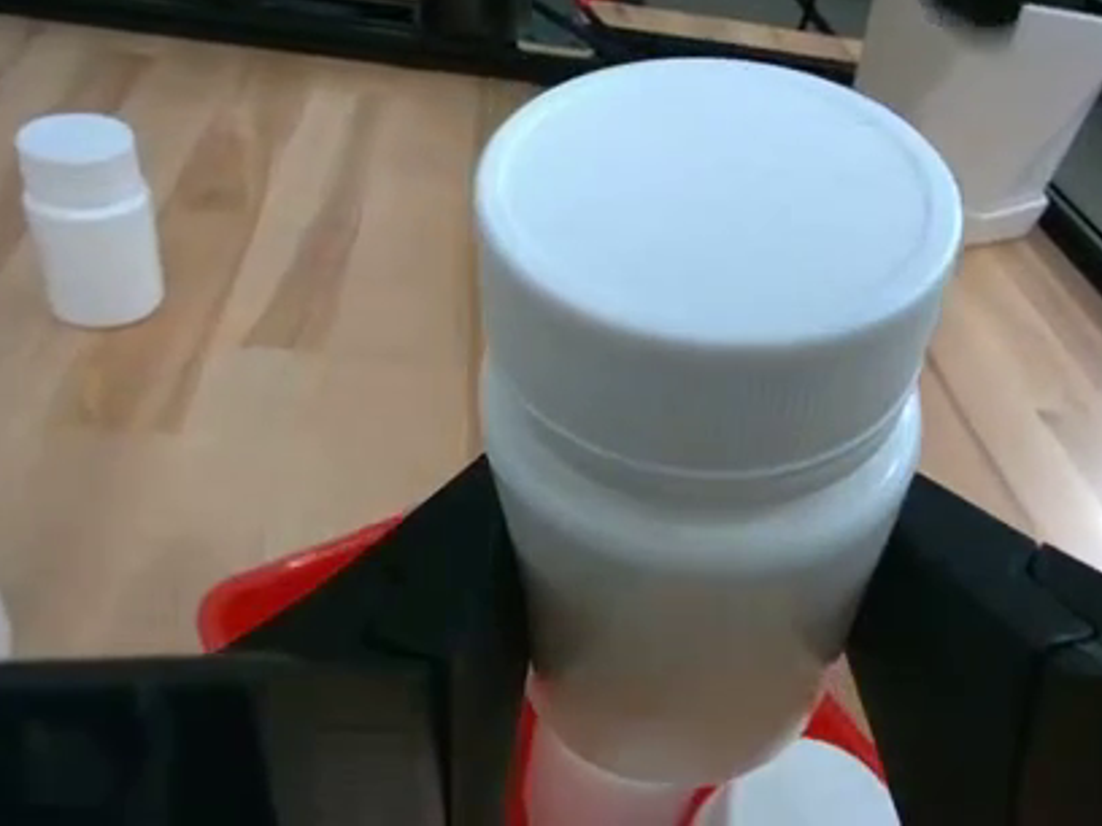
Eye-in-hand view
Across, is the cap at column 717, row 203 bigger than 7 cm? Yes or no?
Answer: no
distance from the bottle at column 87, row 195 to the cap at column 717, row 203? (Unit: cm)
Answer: ~30.3 cm
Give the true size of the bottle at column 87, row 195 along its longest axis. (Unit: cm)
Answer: ~7.7 cm
